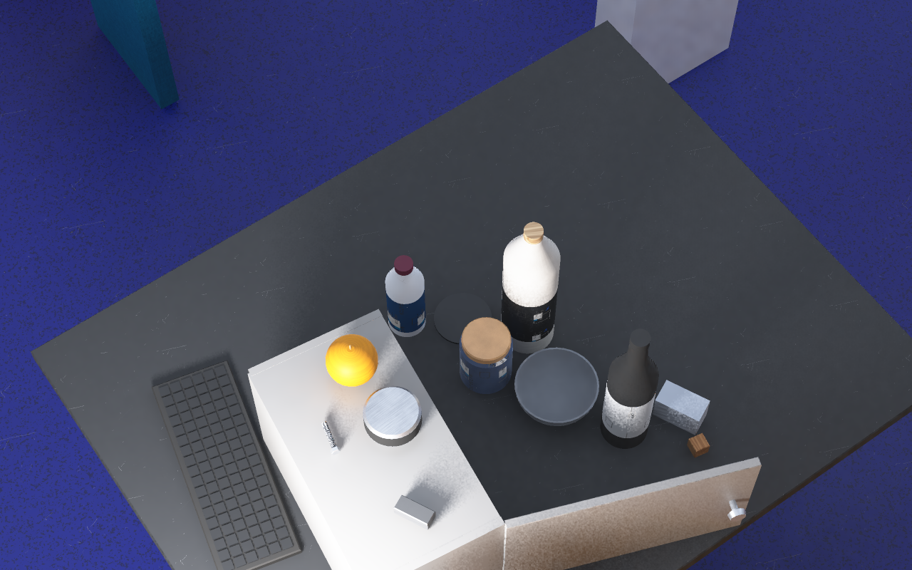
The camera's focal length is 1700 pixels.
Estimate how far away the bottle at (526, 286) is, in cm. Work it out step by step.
True size ≈ 8.5 cm
Endpoints: (502, 286), (557, 288)
Apparent size = √((557 - 502)² + (288 - 286)²) = 55 px
Distance from the camera = focal length × true size / apparent size = 1700 × 8.5 / 55 = 262.7 cm
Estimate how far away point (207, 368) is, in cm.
277.8
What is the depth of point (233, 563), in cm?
260.8
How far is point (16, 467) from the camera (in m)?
3.58
